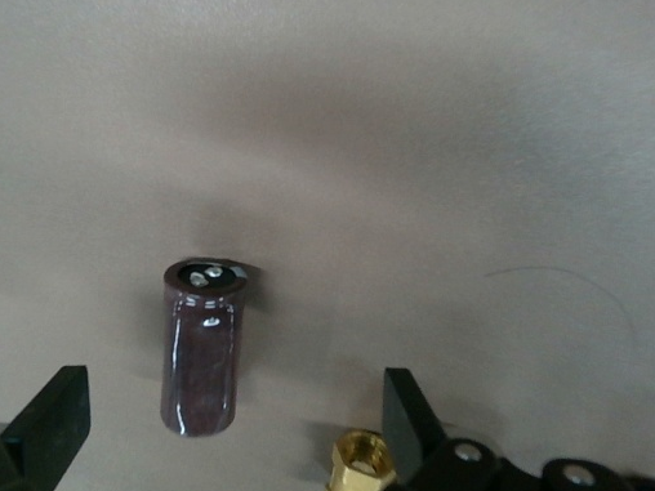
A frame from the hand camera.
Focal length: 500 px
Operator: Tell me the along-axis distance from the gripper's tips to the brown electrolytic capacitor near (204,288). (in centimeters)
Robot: 1.2 centimeters
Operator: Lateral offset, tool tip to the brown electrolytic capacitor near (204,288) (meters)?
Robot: 0.012 meters to the left
